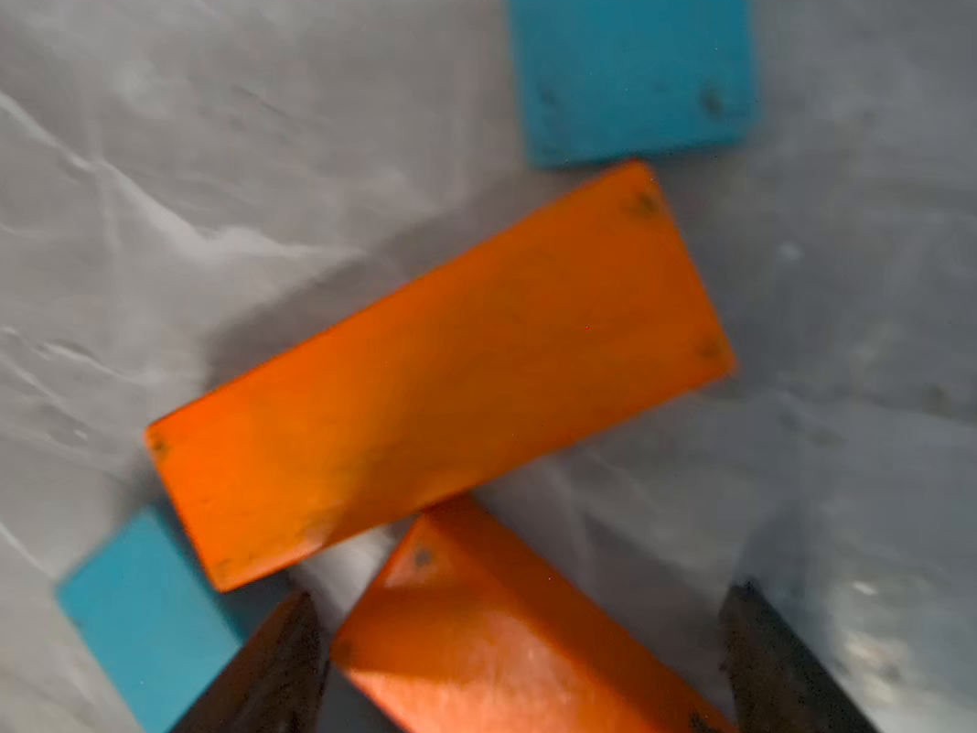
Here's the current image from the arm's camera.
fingertips to the orange block seen at (519, 688), full move in tool frame pls
Report lengths in m. 0.001 left, then 0.002 down, then 0.008 back
how far is the blue block seen at (138, 613) off the gripper centerline, left or right, in m? 0.068 left
tcp to the blue block seen at (138, 613) along the approach axis, how far
Report lengths in m. 0.008
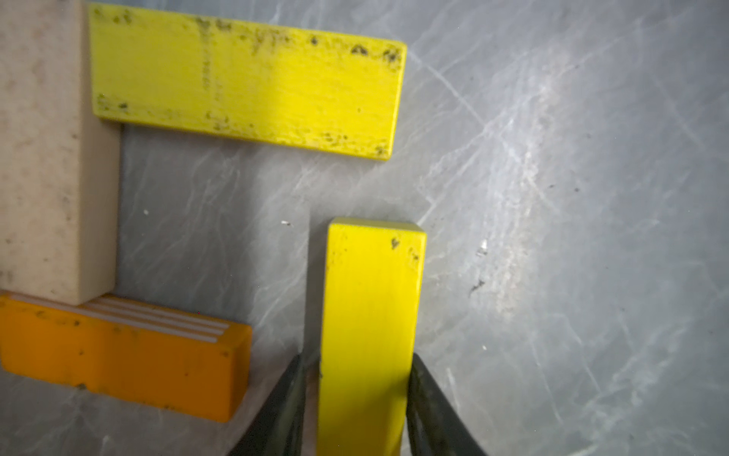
fingertips to the yellow block seen at (371, 315), full move in tool frame pls
Report lengths in m. 0.004 right, then 0.029 up, then 0.004 back
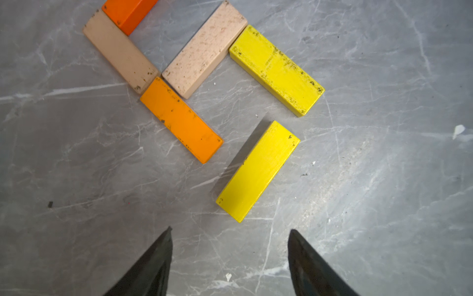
fingertips to the yellow block seen at (258, 171), full move in tool frame pls
Report lengths in m. 0.024 right, then 0.001 up, then 0.062 forward
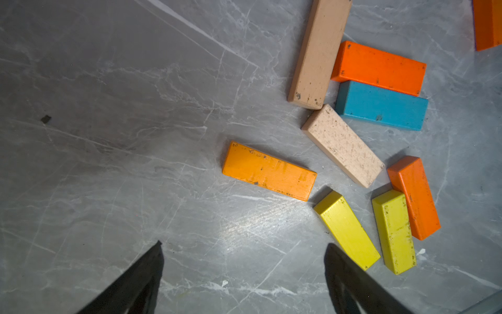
fingertips to the orange-yellow block seen at (268, 171), full move in tool frame pls
Report lengths in m. 0.021 right, then 0.004 up, then 0.072 forward
